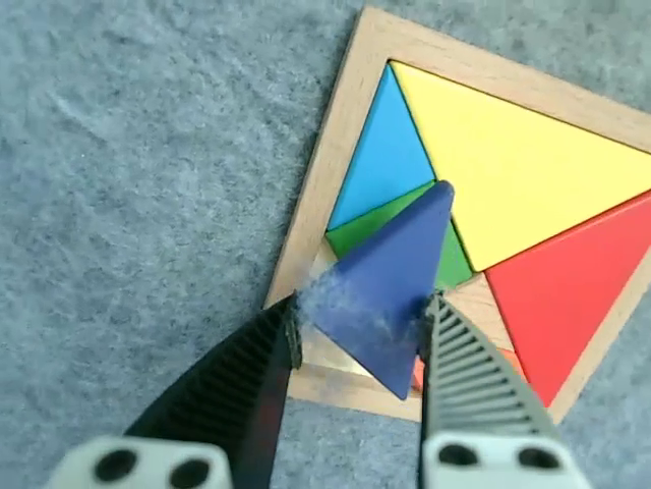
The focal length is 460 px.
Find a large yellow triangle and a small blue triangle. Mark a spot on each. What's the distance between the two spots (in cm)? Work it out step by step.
Large yellow triangle: at (530, 175), depth ≈ 13.5 cm
Small blue triangle: at (390, 163), depth ≈ 13.1 cm
Difference in the image plane ≈ 4.2 cm
Depth difference = 13.5 − 13.1 = 0.4 cm
Straight-line distance = √(difference in the image plane² + depth difference²) = √(4.2² + 0.4²) = 4.2 cm
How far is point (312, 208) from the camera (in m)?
0.134
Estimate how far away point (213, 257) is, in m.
0.147
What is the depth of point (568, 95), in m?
0.129
